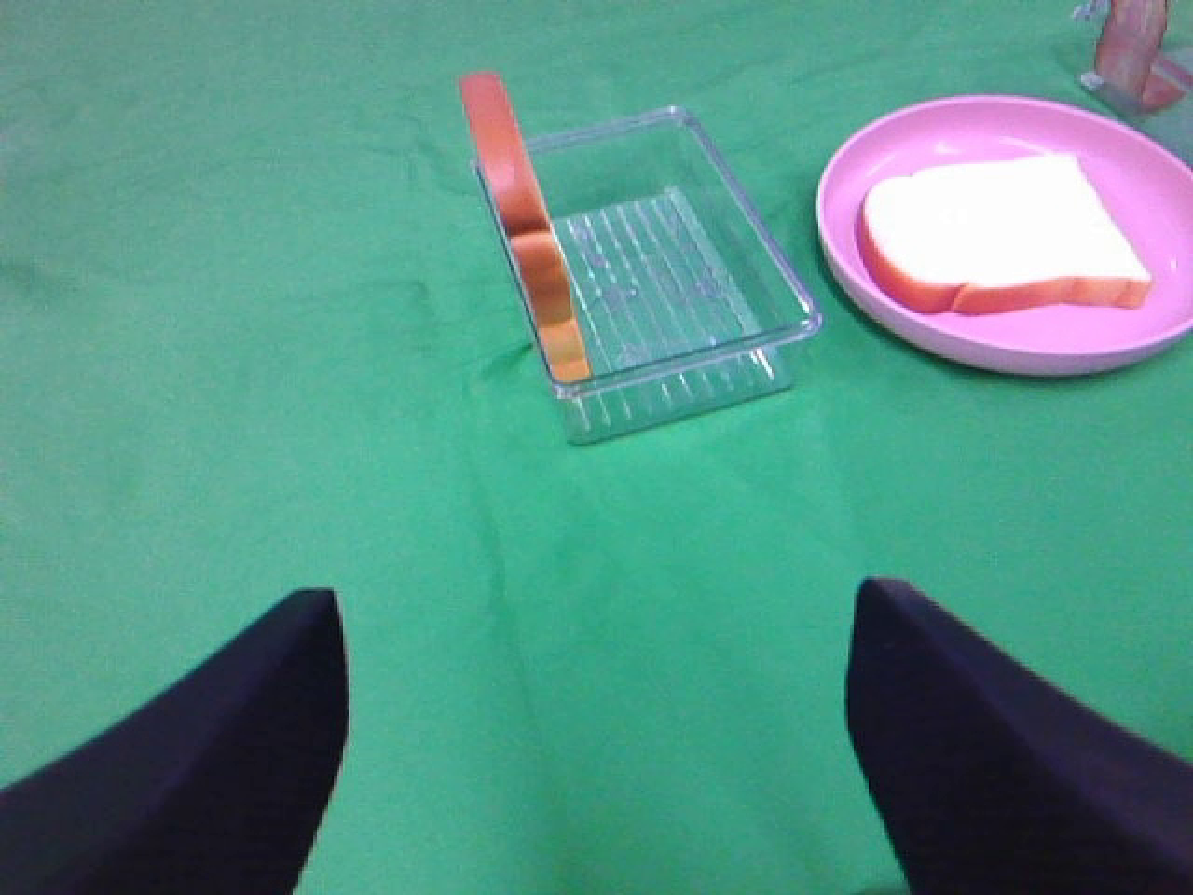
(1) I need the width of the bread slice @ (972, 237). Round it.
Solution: The true width of the bread slice @ (972, 237) is 5 inches.
